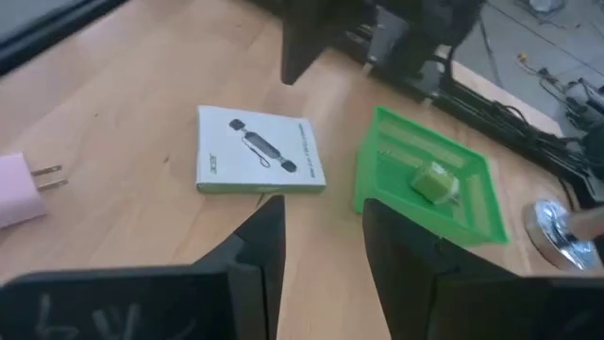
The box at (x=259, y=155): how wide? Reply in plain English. About 115mm, judging by the image.
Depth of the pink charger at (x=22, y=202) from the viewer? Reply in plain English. I'd say 184mm.
